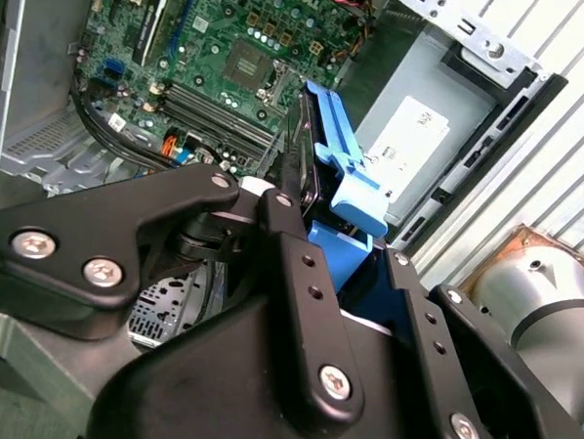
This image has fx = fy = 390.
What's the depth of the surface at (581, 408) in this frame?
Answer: About 40.3 cm
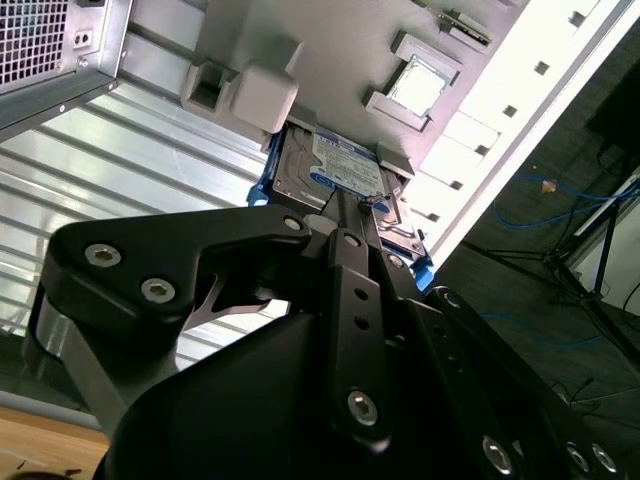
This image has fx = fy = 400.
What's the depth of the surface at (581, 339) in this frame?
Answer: About 163.7 cm
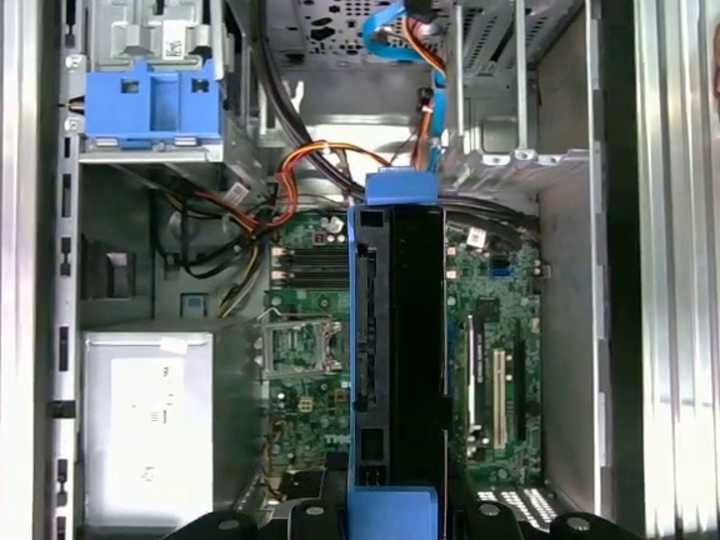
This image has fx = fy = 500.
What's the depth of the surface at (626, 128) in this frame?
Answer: About 29.2 cm
